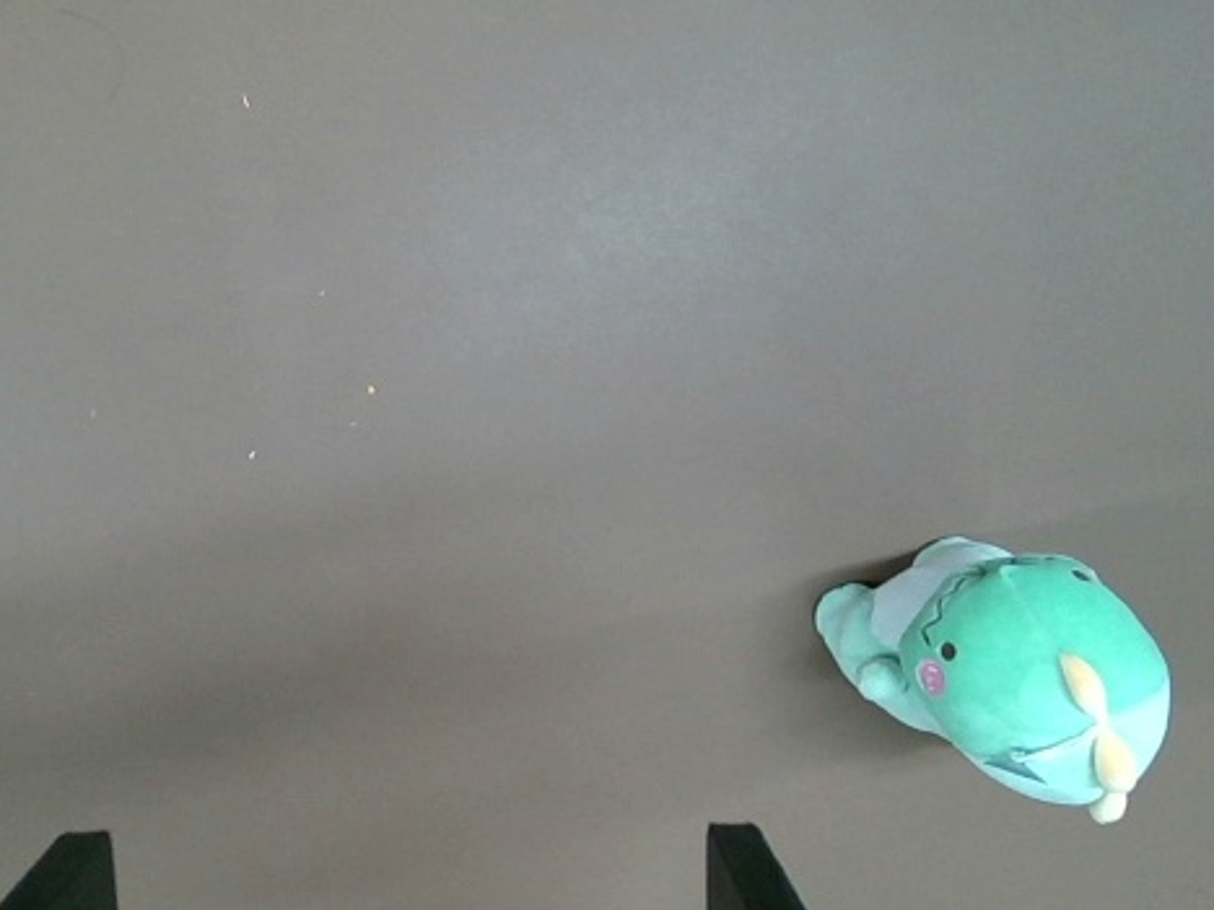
The green plush toy: how wide? Answer in inches. Number only.
3.8
Work out how far the green plush toy is from the camera's viewpoint. Answer in inches. Number only.
17.1
Measure longest side of the green plush toy. Answer in inches. Number only.
6.1
